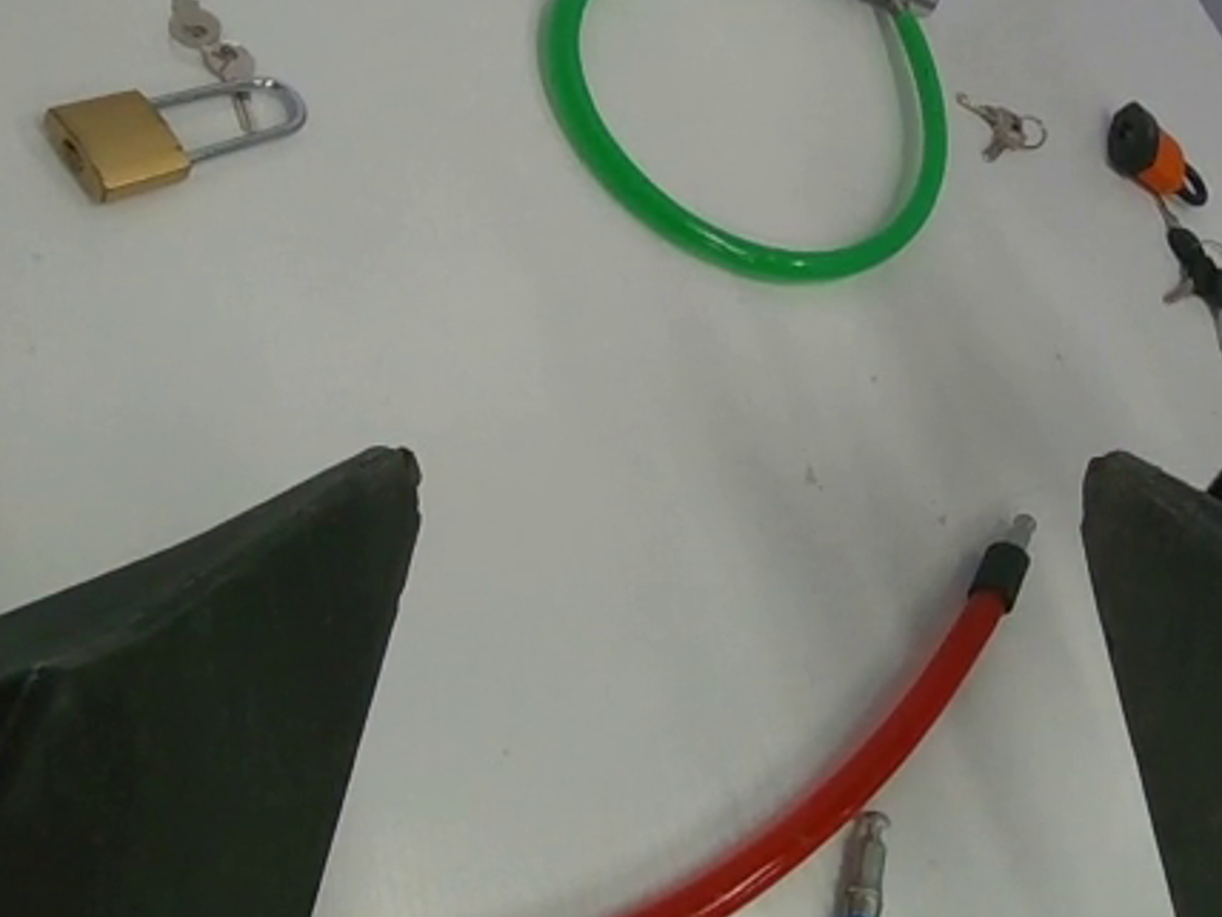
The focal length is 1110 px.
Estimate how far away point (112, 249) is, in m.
0.31
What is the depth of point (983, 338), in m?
0.50
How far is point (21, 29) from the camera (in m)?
0.33
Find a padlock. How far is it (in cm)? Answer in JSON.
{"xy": [115, 141], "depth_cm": 31.3}
